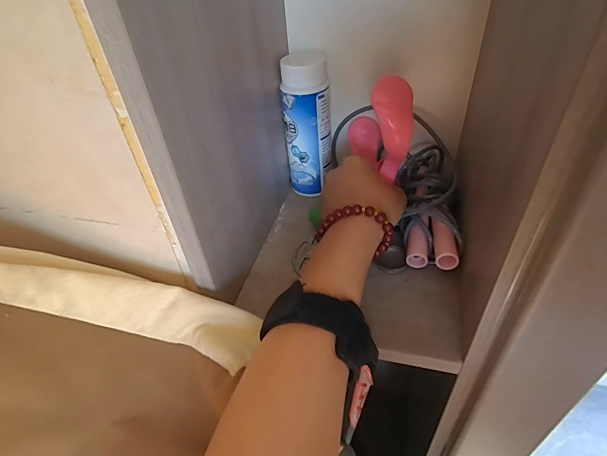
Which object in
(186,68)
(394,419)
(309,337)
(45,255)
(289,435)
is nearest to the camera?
(289,435)

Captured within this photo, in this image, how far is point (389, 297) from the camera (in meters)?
0.314

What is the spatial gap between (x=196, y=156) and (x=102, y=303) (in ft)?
0.430

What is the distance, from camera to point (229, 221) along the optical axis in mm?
295

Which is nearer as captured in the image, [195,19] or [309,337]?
[309,337]

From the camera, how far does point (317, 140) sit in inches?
15.05

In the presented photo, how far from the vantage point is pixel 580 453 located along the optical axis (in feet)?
3.973

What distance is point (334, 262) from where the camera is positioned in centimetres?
22.5

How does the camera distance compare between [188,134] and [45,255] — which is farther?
[45,255]

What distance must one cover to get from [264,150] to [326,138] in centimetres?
7.2

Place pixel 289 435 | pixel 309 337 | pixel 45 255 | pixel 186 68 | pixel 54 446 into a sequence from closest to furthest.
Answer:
pixel 289 435
pixel 309 337
pixel 186 68
pixel 54 446
pixel 45 255

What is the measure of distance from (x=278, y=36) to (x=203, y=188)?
192 mm

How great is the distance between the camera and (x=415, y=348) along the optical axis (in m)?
0.276

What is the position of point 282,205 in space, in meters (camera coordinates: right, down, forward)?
(-0.024, -0.026, 0.419)

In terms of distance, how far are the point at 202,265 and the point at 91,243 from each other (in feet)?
0.354

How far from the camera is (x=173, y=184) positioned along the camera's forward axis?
222 millimetres

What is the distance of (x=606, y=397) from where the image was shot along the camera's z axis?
1.271 m

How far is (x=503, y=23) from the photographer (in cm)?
28.6

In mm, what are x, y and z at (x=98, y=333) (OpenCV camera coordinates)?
(-151, 77, 269)

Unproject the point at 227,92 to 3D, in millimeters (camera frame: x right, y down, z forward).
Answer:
(-56, -101, 272)

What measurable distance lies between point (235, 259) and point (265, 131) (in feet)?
0.427

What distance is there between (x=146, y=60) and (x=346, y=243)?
0.500ft

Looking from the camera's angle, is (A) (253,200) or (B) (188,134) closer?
(B) (188,134)
